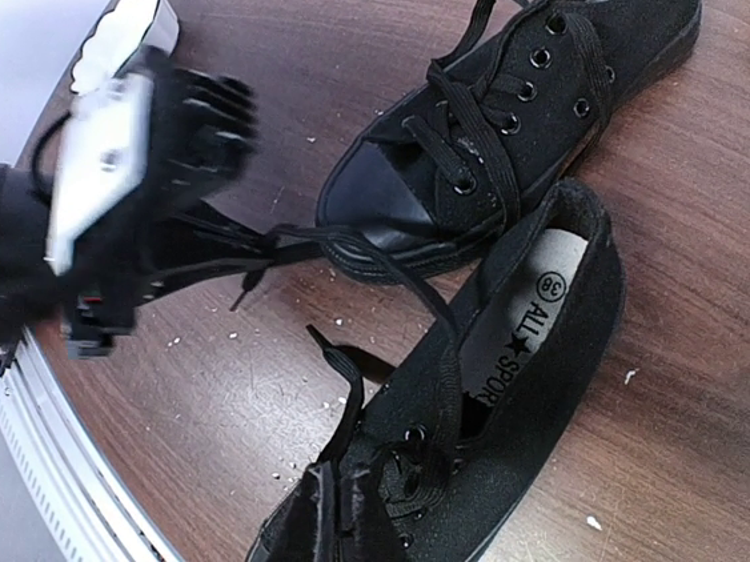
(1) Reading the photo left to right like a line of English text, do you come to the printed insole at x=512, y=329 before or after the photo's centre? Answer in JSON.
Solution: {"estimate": "after"}
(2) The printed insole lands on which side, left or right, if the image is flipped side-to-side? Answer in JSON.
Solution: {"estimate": "left"}
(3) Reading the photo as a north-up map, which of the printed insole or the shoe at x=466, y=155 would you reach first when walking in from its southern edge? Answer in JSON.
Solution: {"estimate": "the printed insole"}
